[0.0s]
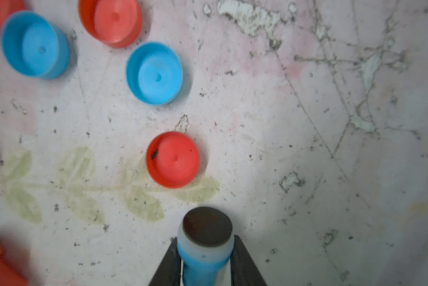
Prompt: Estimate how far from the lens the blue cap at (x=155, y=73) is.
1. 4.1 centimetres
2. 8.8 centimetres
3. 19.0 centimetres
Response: 2

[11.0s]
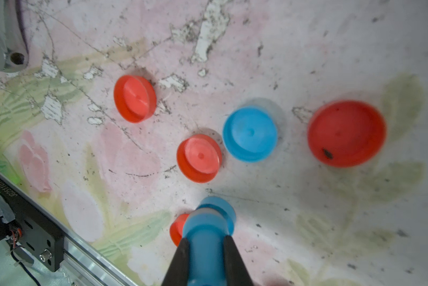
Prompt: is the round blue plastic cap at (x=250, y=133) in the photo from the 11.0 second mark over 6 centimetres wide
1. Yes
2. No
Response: 2

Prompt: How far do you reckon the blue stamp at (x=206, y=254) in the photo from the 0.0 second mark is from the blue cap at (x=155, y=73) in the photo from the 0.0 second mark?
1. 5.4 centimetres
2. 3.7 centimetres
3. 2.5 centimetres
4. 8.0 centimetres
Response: 4

